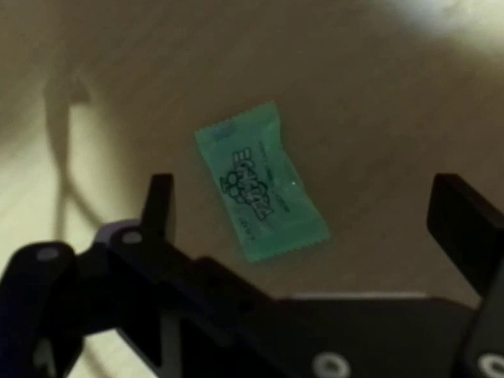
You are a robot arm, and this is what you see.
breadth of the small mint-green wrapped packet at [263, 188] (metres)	0.033
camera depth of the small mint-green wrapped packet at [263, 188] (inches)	7.5
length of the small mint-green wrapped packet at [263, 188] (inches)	2.3
